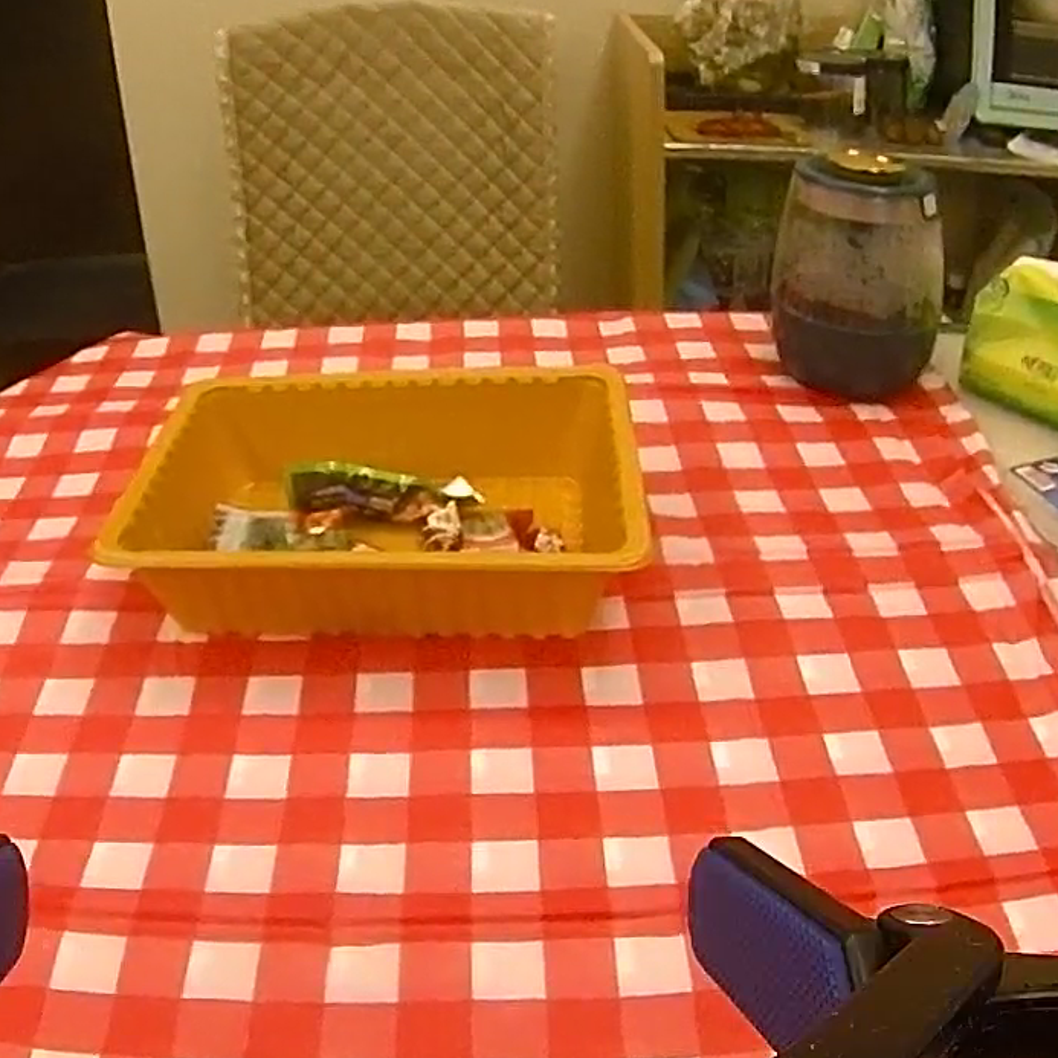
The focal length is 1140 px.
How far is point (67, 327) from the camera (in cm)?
312.1
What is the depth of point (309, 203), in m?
1.47
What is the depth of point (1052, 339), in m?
0.72
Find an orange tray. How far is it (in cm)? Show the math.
Position in the image: (211, 576)
Endpoints: (111, 509), (647, 501)
Span in the image = √((647 − 111)² + (509 − 501)²) = 536 px
Real span ≈ 28.5 cm
Depth = focal length × real span / span in the image = 1140 × 28.5 / 536 = 60.6 cm
